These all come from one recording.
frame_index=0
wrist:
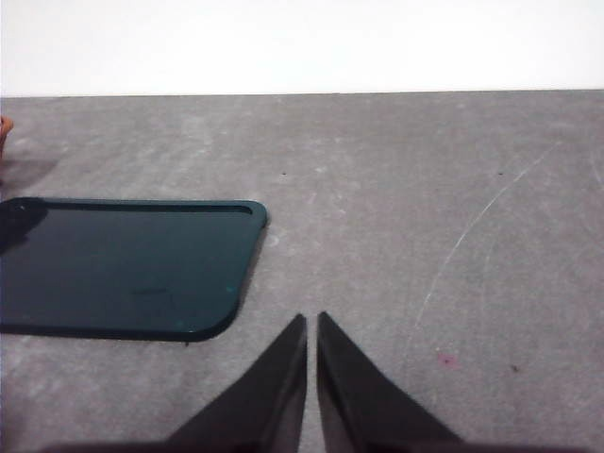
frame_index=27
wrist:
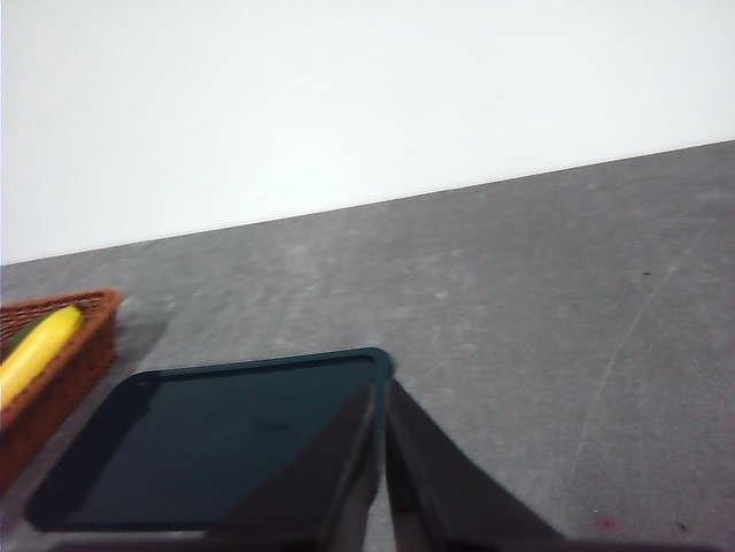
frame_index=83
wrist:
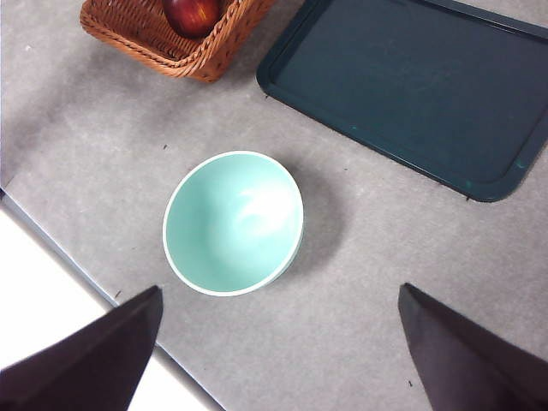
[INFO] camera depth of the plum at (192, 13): 407 mm
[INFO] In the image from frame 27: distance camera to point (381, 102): 691 mm
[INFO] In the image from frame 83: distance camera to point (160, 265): 377 mm
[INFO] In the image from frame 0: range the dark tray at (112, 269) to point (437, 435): 315 mm
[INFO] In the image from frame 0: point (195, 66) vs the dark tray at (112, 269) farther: point (195, 66)
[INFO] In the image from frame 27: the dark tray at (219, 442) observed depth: 404 mm
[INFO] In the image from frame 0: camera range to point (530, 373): 241 mm
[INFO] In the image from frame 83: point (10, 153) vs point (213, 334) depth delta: 141 mm
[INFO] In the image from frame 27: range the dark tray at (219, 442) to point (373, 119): 469 mm
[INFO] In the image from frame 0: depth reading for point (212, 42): 662 mm
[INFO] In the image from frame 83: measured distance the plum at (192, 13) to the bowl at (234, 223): 228 mm
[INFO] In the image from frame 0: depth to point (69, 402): 238 mm
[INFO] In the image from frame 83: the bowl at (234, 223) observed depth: 366 mm
